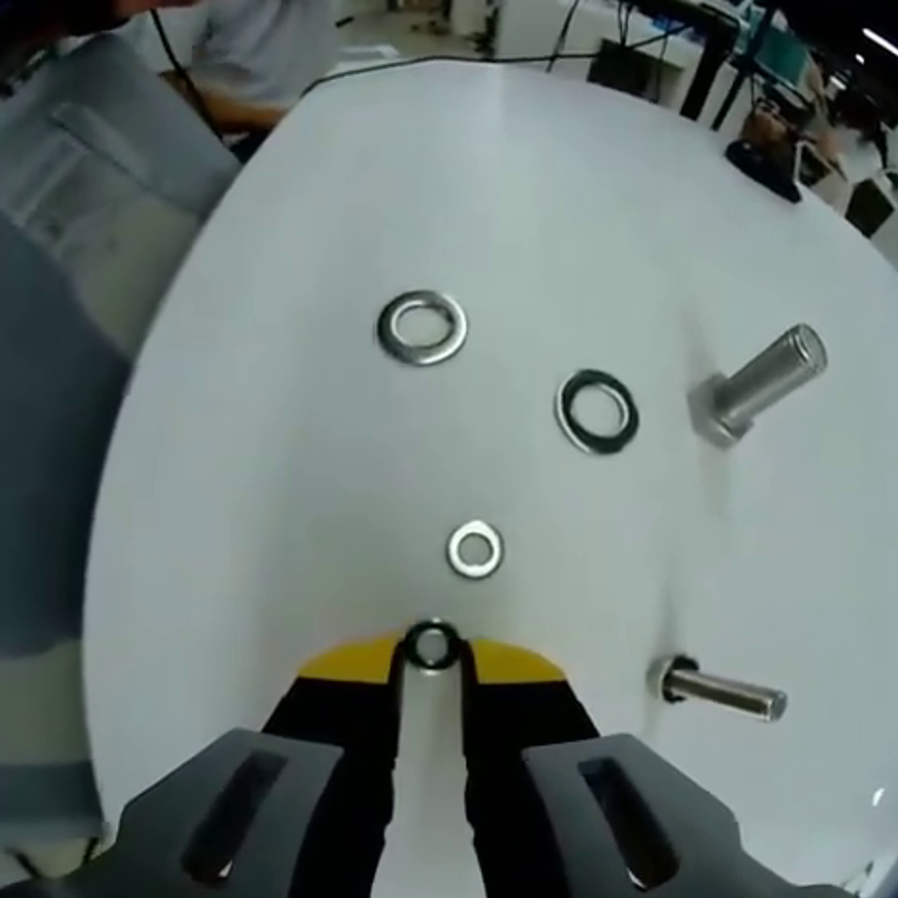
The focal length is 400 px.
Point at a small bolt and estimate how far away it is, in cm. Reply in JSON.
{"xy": [716, 691], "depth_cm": 8.0}
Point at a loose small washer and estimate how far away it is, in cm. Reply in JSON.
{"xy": [472, 552], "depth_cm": 12.9}
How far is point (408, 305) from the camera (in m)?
0.16
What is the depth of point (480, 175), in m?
0.18
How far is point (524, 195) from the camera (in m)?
0.18
